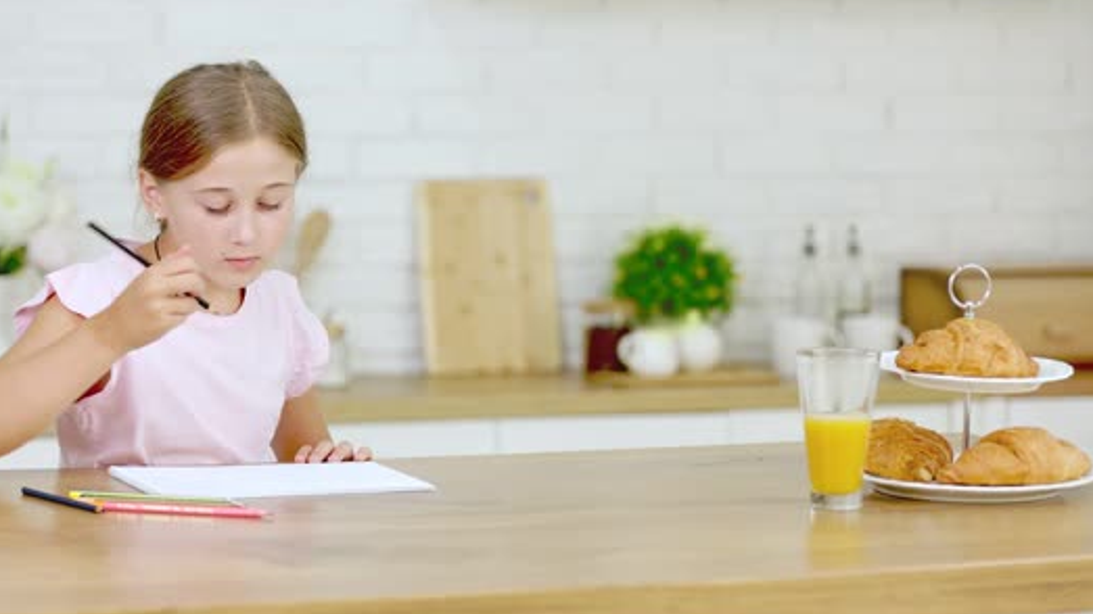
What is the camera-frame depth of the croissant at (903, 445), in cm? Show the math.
Edges: (866, 452), (953, 452)
Actual size across the line of sight ≈ 10.2 cm
Apparent size = 953 − 866 = 87 px
Focal length ≈ 1850 px
Distance from the camera = focal length × actual size / apparent size = 1850 × 10.2 / 87 = 216.9 cm
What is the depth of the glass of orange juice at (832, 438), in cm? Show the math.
Edges: (838, 348), (838, 510)
Actual size across the line of sight ≈ 17.8 cm
Apparent size = 510 − 348 = 162 px
Distance from the camera = focal length × actual size / apparent size = 1850 × 17.8 / 162 = 203.3 cm
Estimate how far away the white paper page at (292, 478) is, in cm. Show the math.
Edges: (126, 484), (417, 478)
Actual size across the line of sight ≈ 34.8 cm
Apparent size = √((417 − 126)² + (484 − 478)²) = 291 px
Distance from the camera = focal length × actual size / apparent size = 1850 × 34.8 / 291 = 221.2 cm
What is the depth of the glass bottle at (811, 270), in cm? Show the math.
Edges: (809, 223), (809, 318)
Actual size across the line of sight ≈ 23.2 cm
Apparent size = 318 − 223 = 95 px
Distance from the camera = focal length × actual size / apparent size = 1850 × 23.2 / 95 = 451.8 cm
